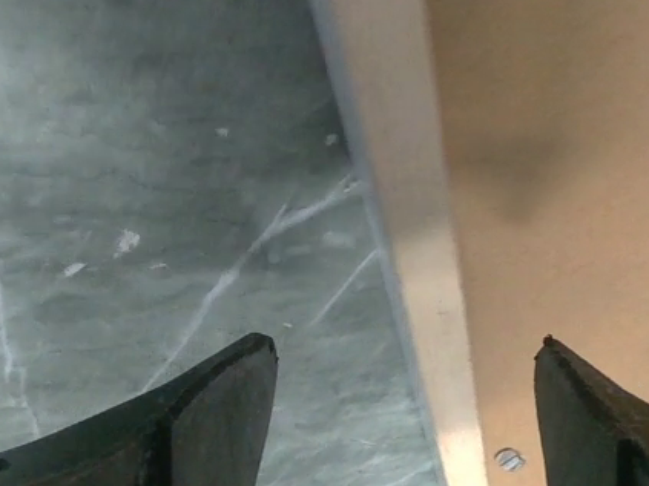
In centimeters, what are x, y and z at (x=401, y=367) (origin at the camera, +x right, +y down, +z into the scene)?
(2.5, 4.0, 21.1)

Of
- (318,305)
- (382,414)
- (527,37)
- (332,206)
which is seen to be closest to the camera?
(527,37)

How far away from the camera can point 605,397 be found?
9.8 centimetres

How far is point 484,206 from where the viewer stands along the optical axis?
160 millimetres

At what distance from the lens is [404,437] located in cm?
24.0

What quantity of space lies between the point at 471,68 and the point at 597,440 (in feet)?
0.261

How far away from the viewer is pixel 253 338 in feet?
0.463

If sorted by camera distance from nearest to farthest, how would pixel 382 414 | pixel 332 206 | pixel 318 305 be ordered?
pixel 332 206
pixel 318 305
pixel 382 414

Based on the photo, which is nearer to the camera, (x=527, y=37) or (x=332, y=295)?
(x=527, y=37)

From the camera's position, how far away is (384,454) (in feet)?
0.798

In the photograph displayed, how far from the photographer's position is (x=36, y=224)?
0.144 meters

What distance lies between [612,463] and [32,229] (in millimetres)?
119

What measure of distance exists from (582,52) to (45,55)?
105 millimetres

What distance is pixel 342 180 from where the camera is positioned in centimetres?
15.7

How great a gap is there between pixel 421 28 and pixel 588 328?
130 millimetres

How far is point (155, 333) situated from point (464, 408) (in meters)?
0.097

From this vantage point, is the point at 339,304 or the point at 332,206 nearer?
the point at 332,206

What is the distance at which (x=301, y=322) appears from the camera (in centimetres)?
18.4

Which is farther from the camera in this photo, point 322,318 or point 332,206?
point 322,318

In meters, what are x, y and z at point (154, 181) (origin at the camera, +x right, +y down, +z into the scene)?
(-0.034, -0.013, 0.145)

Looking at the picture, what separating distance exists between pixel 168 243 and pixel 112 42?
47 millimetres

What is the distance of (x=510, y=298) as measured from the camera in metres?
0.187

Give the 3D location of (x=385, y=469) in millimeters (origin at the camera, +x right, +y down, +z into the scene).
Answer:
(24, 88, 252)
